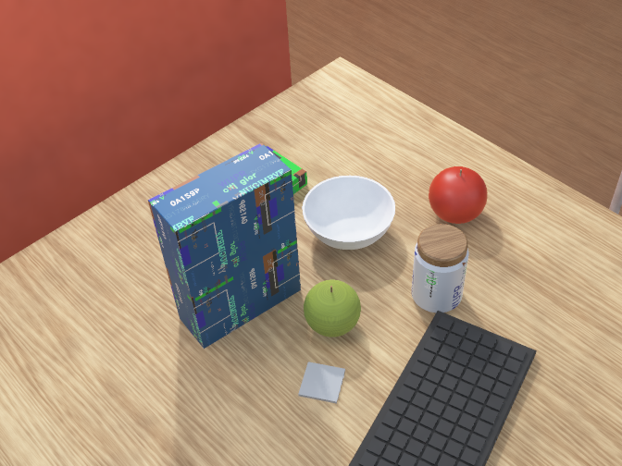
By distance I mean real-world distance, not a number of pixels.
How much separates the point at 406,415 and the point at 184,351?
0.944 feet

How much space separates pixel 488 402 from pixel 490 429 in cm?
3.4

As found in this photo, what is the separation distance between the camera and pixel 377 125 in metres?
1.285

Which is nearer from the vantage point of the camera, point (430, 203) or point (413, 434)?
point (413, 434)

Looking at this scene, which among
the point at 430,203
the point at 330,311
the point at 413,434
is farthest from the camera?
the point at 430,203

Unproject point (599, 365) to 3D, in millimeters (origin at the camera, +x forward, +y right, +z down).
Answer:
(965, 348, 160)

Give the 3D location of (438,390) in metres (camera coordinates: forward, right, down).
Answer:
(0.932, 0.148, 0.183)

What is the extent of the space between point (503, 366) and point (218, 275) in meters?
0.354

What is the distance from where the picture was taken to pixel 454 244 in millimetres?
965

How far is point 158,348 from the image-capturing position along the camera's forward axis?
101.0cm

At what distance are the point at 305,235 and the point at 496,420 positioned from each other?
1.228 ft

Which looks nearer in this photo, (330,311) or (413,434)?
(413,434)

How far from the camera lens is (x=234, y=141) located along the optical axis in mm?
1271

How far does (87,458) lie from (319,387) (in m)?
0.275

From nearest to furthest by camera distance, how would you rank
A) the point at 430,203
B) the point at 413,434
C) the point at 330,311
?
the point at 413,434, the point at 330,311, the point at 430,203

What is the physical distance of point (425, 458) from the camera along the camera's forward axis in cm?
87.6

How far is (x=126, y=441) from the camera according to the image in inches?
36.39

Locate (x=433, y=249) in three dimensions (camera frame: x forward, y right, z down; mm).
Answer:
(962, 147, 19)

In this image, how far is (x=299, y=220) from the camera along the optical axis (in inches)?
45.25

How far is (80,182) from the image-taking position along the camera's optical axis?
4.423 feet

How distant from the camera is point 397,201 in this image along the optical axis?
1.168m

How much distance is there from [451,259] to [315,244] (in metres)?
0.231
